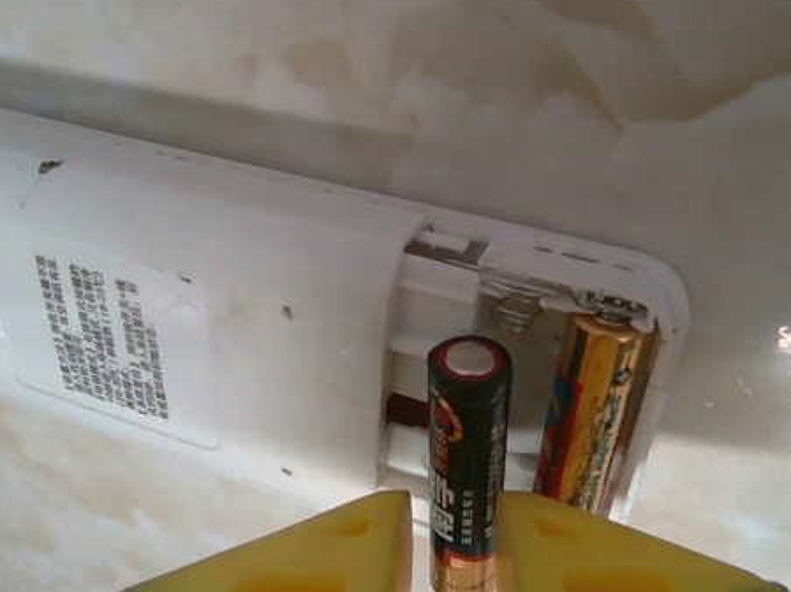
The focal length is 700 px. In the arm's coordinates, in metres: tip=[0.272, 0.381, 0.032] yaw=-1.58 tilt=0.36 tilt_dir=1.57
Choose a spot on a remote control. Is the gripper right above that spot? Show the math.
Remote control: at (203, 309)
Going straight down, the gripper lands at: (454, 524)
Gap right in the image ≈ -0.038 m
Gap up in the image ≈ 0.025 m
Image right, in the arm's axes = (cos(yaw), sin(yaw)) = (cos(-1.58), sin(-1.58)) = (-0.009, -1.000)
Image up, in the arm's axes = (-sin(yaw), cos(yaw)) = (1.000, -0.009)
Move = gap right * image right + gap up * image up = -0.038 * (-0.009, -1.000) + 0.025 * (1.000, -0.009) = (0.025, 0.038) m
Target = tip + move = (0.272, 0.381) + (0.025, 0.038) = (0.297, 0.419) m
Length of the move = sqrt(0.025^2 + 0.038^2) = 0.045 m
Lined up (within 0.02 m)? 0.045 >= 0.02, so no
